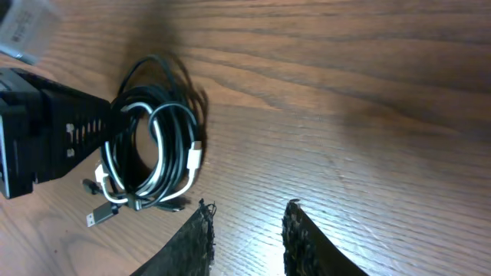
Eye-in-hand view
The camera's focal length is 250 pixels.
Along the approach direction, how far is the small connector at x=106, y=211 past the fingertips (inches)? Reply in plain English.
Approximately 5.4 in.
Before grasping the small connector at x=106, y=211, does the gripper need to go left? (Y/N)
Y
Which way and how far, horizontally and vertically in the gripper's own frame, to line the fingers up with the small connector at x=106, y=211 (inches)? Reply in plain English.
It's 5.9 in to the left and 4.5 in down.
